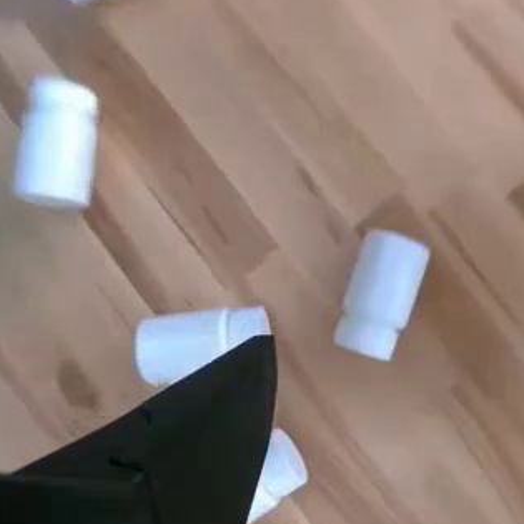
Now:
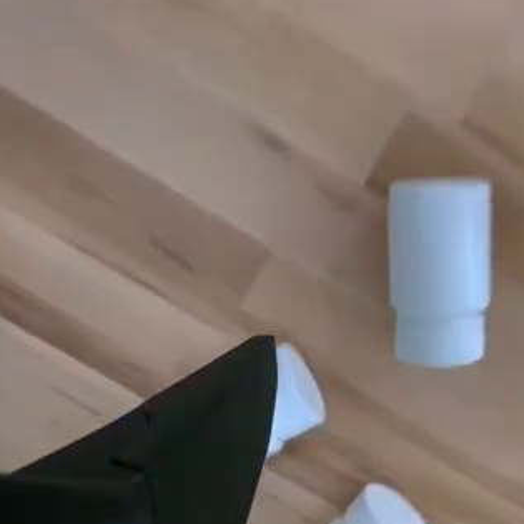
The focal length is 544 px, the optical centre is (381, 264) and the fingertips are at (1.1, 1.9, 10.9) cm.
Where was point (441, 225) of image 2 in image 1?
[390, 261]
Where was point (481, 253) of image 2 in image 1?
[411, 291]
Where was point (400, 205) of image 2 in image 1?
[371, 243]
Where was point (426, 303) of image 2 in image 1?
[365, 307]
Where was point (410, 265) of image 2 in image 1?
[363, 280]
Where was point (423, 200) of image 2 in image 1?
[386, 243]
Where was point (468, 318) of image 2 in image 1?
[389, 329]
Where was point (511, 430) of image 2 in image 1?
[391, 426]
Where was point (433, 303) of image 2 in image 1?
[369, 308]
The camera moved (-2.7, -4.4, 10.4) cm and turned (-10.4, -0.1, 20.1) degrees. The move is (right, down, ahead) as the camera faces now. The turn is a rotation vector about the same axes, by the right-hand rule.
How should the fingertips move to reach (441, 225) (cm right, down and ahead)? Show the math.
In image 1: (390, 261)
Lens distortion: small
With the camera's turn undone = (390, 261) rotated by (10.4, 0.1, -20.1) degrees = (372, 160)
Shift in x = 372 - 441 = -69 px
Pixels from centre = 372 - 381 = -9 px
Depth = (focal length * move right - pixels from centre * move ahead) / shift = (544 * (-2.7) - (-9) * 10.4) / (-69) = (-1468.8 - (-93.6)) / (-69) = -1375.2 / (-69) = 19.9 cm
Right of the camera = (x - centre x) * depth / focal length = (441 - 381) * 19.9 / 544 = 2.2 cm
Down from the camera = (y - centre y) * depth / focal length = (225 - 264) * 19.9 / 544 = -1.4 cm
Offset = (right, down, depth) - fingertips = (2.2, -1.4, 19.9) - (1.1, 1.9, 10.9) = (1.1, -3.3, 9.0) cm
Is that point where the fingertips would close? no
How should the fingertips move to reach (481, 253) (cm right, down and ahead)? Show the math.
In image 1: (411, 291)
Lens distortion: small
With the camera's turn undone = (411, 291) rotated by (10.4, 0.1, -20.1) degrees = (402, 182)
Shift in x = 402 - 481 = -79 px
Pixels from centre = 402 - 381 = 21 px
Depth = (focal length * move right - pixels from centre * move ahead) / shift = (544 * (-2.7) - 21 * 10.4) / (-79) = (-1468.8 - 218.4) / (-79) = -1687.2 / (-79) = 21.4 cm
Right of the camera = (x - centre x) * depth / focal length = (481 - 381) * 21.4 / 544 = 3.9 cm
Down from the camera = (y - centre y) * depth / focal length = (253 - 264) * 21.4 / 544 = -0.4 cm
Offset = (right, down, depth) - fingertips = (3.9, -0.4, 21.4) - (1.1, 1.9, 10.9) = (2.8, -2.3, 10.5) cm
Is that point where the fingertips would close? no
